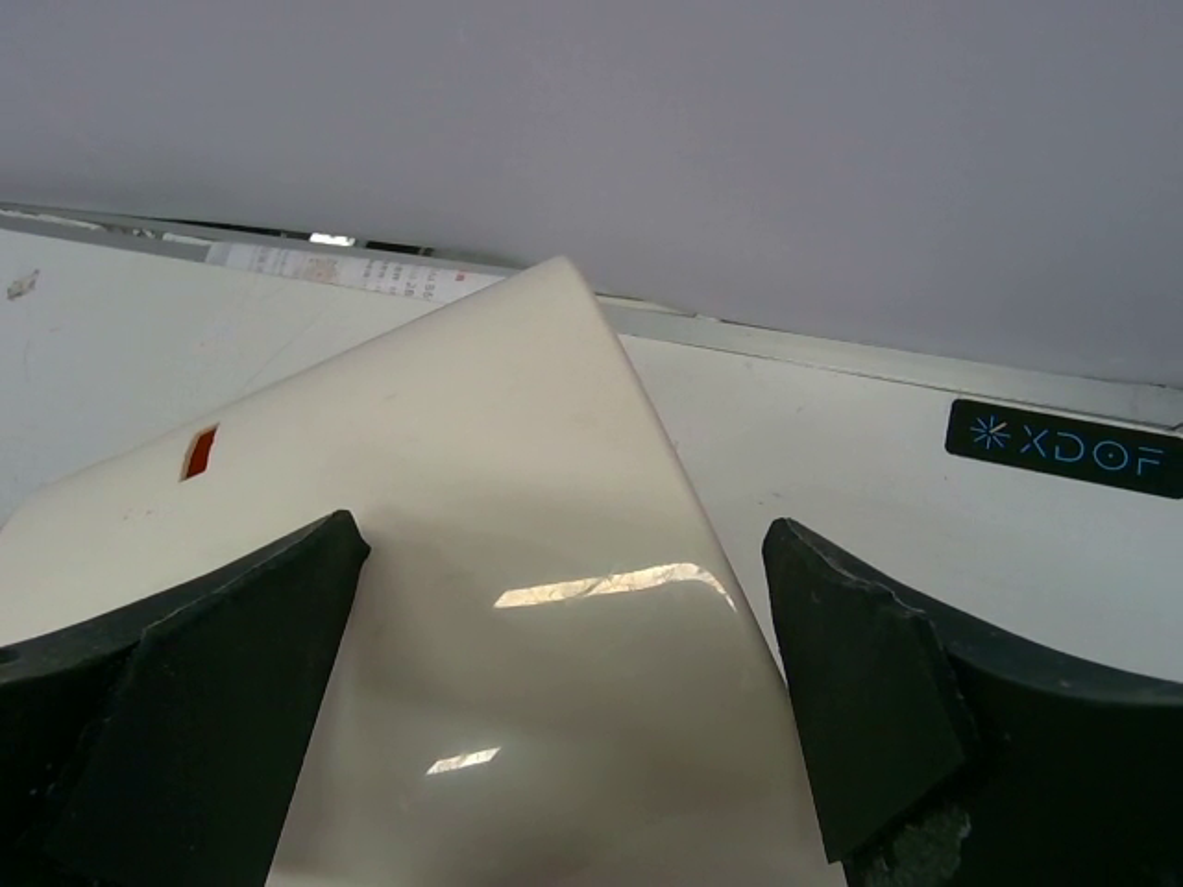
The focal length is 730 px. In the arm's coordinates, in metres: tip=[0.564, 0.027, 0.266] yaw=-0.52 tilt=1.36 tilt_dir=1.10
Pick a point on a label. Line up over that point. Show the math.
Label: pixel (1004, 435)
Going straight down, the gripper lands at: (561, 534)
Error right in the picture ~ 0.179 m
Error up in the picture ~ 0.130 m
Picture right, in the arm's axes = (cos(yaw), sin(yaw)) = (cos(-0.52), sin(-0.52)) = (0.868, -0.497)
Picture up, in the arm's axes = (-sin(yaw), cos(yaw)) = (0.497, 0.868)
Move = error right * picture right + error up * picture up = 0.179 * (0.868, -0.497) + 0.130 * (0.497, 0.868) = (0.220, 0.024) m
Target = tip + move = (0.564, 0.027) + (0.220, 0.024) = (0.784, 0.051) m
Distance to move = sqrt(0.220**2 + 0.024**2) = 0.221 m
Lined up before moving (within 0.02 m)? 0.221 >= 0.02, so no
